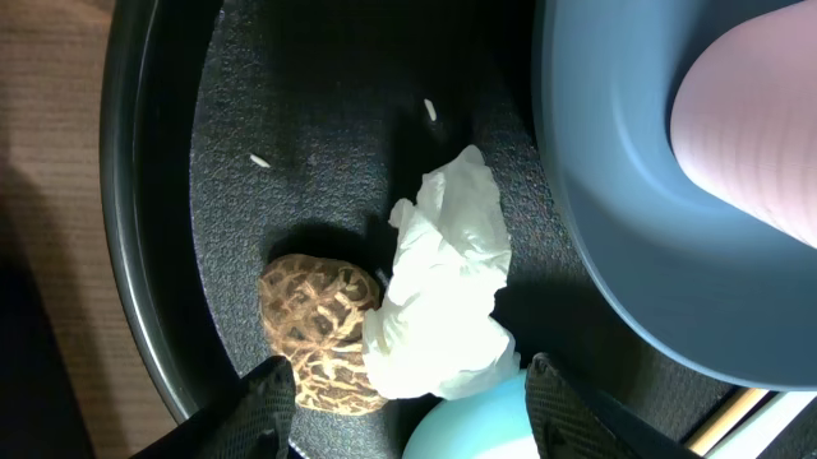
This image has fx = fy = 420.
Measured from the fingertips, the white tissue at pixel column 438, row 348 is 0.025 m away.
